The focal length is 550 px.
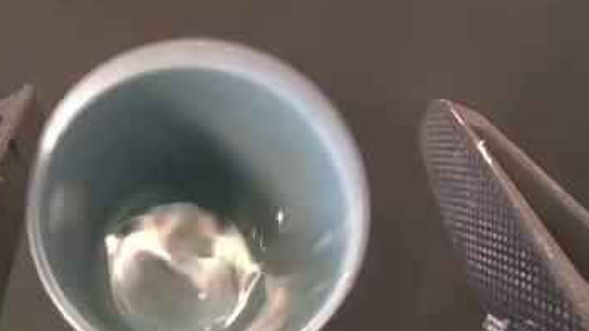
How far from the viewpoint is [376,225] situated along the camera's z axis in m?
0.229

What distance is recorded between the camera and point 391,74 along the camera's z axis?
0.248 meters

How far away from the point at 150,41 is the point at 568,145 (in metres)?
0.184

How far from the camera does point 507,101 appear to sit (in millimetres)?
254

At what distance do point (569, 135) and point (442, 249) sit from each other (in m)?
0.078

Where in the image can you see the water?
(182, 273)

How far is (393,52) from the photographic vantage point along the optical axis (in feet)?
0.826

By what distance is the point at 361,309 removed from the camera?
218mm

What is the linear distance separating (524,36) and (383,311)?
141 mm

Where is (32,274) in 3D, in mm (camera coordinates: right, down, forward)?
(-101, 43, 199)

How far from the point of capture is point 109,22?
0.770ft

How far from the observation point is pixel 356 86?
0.244 metres

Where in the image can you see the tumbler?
(195, 209)

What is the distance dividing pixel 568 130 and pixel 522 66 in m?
0.033

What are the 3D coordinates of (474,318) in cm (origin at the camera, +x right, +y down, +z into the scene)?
(6.6, 5.8, 22.5)

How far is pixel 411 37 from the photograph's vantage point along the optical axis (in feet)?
0.837
